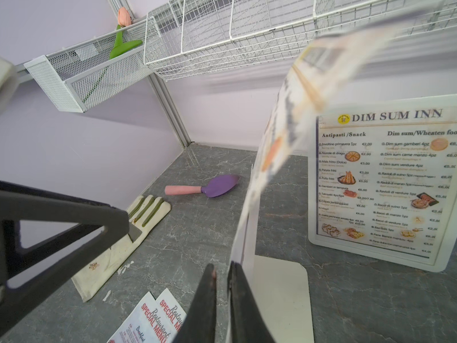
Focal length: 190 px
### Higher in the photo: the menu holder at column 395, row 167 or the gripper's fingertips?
In the photo, the menu holder at column 395, row 167 appears higher than the gripper's fingertips.

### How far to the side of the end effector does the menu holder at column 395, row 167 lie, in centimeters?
21.4 cm right or so.

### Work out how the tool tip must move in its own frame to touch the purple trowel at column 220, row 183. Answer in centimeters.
Move 0.4 cm left, 18.4 cm down and 38.6 cm forward.

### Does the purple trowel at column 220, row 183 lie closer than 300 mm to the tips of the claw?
no

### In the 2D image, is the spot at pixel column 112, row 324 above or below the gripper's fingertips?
The spot at pixel column 112, row 324 appears below the gripper's fingertips in the 2D image.

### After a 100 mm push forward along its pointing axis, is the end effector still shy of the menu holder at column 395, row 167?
yes

